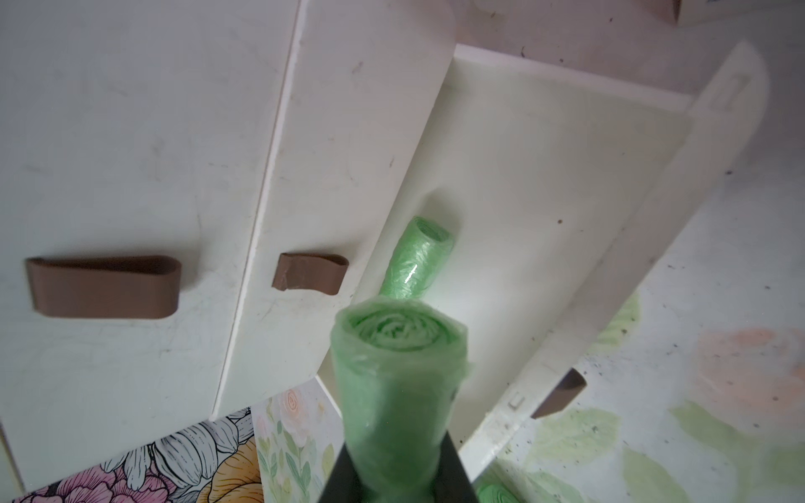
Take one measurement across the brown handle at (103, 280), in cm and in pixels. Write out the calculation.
Physical size ≈ 2.0 cm
Endpoints: (103, 257), (103, 318)
Size in the image = 318 - 257 = 61 px
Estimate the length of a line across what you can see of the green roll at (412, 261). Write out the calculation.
Physical size ≈ 3.6 cm
Endpoints: (393, 251), (437, 274)
Size in the image = √((437 - 393)² + (274 - 251)²) = 50 px
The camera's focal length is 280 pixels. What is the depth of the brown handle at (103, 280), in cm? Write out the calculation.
Depth = focal length × physical size / size in the image = 280 × 2.0 / 61 = 9.2 cm
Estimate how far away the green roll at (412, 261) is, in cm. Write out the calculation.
Depth = focal length × physical size / size in the image = 280 × 3.6 / 50 = 20.2 cm
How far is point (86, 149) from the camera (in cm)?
7.6
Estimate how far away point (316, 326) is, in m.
0.196
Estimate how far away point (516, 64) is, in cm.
12.3
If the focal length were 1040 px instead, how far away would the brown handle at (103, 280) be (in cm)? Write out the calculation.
Depth = focal length × physical size / size in the image = 1040 × 2.0 / 61 = 34.1 cm
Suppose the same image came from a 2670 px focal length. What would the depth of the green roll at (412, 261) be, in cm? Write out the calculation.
Depth = focal length × physical size / size in the image = 2670 × 3.6 / 50 = 192.2 cm
